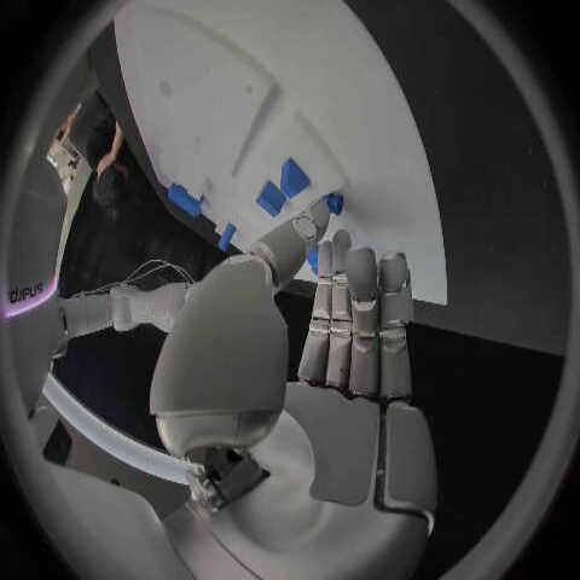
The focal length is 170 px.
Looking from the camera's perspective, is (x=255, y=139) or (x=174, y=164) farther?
(x=174, y=164)

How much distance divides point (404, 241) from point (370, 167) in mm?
66

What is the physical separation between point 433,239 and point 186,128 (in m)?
0.237

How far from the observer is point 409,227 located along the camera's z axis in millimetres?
108

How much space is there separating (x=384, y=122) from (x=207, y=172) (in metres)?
0.195

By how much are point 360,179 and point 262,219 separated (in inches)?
5.76

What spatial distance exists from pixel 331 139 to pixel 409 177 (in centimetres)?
5.2

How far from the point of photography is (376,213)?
117 mm

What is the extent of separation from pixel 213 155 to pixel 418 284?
25.2 cm

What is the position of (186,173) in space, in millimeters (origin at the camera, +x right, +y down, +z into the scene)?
(-155, -138, 188)

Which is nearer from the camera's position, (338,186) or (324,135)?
(324,135)

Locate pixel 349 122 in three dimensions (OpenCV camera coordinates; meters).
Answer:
(0.032, -0.076, 0.070)

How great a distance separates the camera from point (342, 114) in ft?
0.224

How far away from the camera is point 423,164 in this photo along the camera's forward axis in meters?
0.066

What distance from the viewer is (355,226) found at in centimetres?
14.4

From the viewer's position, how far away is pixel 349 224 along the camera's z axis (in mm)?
145

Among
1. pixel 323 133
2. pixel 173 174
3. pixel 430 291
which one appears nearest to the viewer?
pixel 323 133

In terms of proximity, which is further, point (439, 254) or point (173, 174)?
point (173, 174)

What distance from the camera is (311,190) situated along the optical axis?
127 mm

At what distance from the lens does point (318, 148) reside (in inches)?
3.63

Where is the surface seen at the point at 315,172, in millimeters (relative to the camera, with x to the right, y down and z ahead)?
(17, -68, 105)

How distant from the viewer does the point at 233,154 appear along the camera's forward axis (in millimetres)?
125

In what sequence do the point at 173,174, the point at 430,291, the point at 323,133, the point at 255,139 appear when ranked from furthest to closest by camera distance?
the point at 173,174 > the point at 430,291 > the point at 255,139 > the point at 323,133
